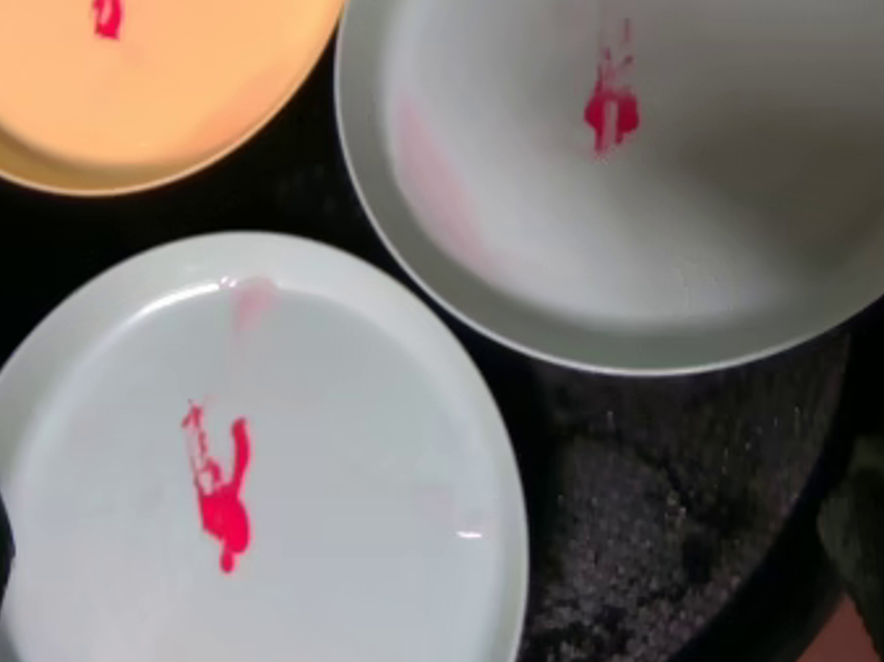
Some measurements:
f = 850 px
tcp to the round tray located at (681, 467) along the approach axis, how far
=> 11.8 cm
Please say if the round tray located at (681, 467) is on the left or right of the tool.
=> right
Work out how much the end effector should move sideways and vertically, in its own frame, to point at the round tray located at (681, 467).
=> right 8.0 cm, down 9.6 cm
